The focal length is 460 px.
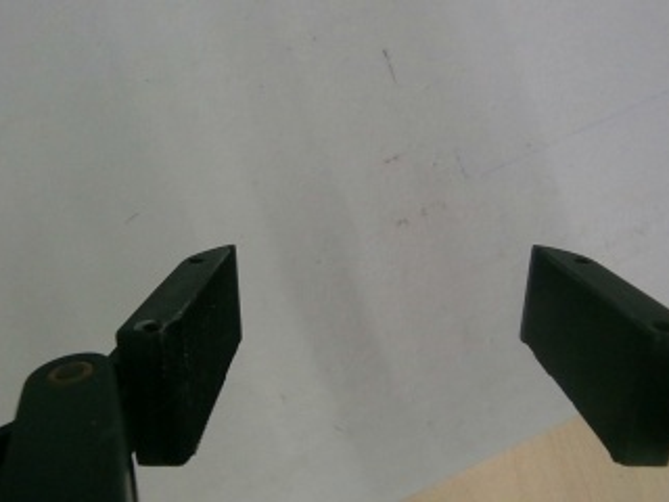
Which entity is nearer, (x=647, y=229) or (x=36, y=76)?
(x=36, y=76)

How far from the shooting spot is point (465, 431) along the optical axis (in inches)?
8.05

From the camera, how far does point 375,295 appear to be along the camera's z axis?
197 mm

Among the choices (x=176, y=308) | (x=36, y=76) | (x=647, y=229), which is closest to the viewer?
(x=176, y=308)

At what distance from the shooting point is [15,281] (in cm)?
18.4

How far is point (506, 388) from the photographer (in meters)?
0.205

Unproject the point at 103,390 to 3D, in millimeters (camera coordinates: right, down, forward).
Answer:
(-32, 19, 63)

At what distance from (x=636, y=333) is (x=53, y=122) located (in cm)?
20.5

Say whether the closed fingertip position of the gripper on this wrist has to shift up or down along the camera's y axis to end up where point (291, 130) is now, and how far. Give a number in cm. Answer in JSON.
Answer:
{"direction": "up", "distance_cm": 5.7}

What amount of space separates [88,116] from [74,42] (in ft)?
0.095

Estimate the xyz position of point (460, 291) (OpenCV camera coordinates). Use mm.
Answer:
(56, 18, 200)

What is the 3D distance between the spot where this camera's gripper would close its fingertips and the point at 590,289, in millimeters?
48

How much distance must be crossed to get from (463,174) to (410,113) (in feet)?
0.114

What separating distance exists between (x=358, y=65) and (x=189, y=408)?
15.9 cm

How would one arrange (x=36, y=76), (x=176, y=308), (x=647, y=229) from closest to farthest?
(x=176, y=308) → (x=36, y=76) → (x=647, y=229)

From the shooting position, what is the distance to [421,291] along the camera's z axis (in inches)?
7.82

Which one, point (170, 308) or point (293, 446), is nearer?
point (170, 308)

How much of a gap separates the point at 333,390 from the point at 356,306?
3.8cm

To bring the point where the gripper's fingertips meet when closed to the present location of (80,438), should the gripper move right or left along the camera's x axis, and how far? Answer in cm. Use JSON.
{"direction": "left", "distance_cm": 4.1}

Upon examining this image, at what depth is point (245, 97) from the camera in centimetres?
18.7

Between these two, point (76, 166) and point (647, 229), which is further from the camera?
point (647, 229)

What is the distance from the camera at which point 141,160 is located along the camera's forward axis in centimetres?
18.5

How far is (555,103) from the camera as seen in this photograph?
0.199 m

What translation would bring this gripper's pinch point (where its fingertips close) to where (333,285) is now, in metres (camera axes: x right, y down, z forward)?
(-0.011, 0.008, 0.083)

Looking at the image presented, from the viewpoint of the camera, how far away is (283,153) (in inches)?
7.48

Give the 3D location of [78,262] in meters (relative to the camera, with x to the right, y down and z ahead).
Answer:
(-0.104, 0.005, 0.186)

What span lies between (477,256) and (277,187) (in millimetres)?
92
